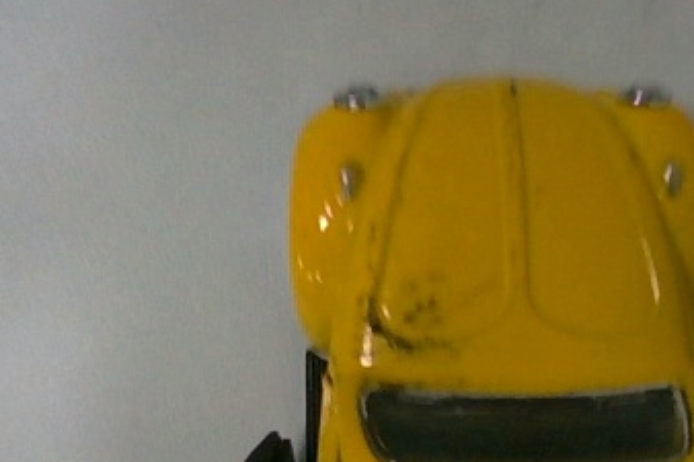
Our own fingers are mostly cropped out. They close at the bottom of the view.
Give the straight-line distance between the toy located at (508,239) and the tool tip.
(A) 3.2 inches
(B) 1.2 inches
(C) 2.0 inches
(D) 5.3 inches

B

